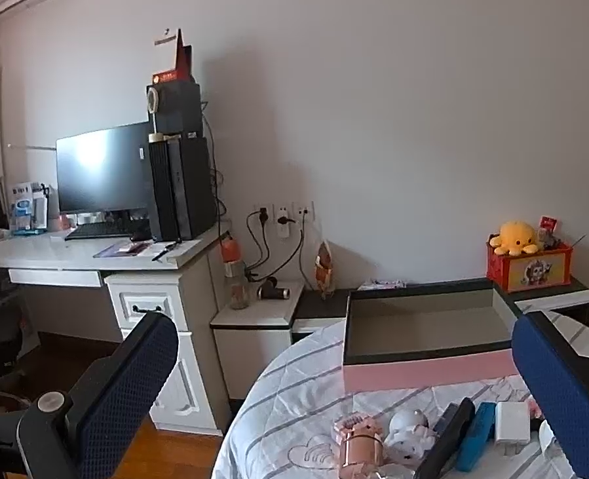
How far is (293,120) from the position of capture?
1.59 metres

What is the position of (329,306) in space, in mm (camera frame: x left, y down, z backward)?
(-131, 263, -1553)

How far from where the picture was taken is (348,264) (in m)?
1.70

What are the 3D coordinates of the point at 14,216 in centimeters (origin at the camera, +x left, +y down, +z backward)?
(160.0, -8.0, -188.9)

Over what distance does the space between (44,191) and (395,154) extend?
178.5 centimetres

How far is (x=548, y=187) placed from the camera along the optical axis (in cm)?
148.0

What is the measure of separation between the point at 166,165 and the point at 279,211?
0.53 metres

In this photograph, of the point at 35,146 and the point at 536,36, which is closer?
the point at 536,36

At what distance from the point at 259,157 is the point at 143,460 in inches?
51.20

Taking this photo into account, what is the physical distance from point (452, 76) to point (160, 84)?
114.8cm

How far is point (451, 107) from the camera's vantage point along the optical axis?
1.48 meters

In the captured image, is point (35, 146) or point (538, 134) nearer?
point (538, 134)

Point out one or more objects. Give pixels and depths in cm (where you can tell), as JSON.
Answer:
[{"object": "black bar", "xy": [441, 447], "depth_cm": 35.1}, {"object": "shallow pink box", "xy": [426, 346]}, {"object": "monitor", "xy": [103, 174], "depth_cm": 161.3}, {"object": "white charger", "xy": [511, 425], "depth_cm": 36.4}, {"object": "white desk", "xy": [88, 256], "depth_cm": 135.3}, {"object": "blue bar", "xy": [475, 434], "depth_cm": 37.3}]

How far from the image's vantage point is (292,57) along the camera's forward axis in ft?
5.04

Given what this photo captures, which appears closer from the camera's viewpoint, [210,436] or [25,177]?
[210,436]

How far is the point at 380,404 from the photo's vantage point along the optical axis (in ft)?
1.60

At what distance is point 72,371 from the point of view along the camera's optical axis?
6.099 feet

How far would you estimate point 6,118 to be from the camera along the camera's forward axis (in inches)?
73.48
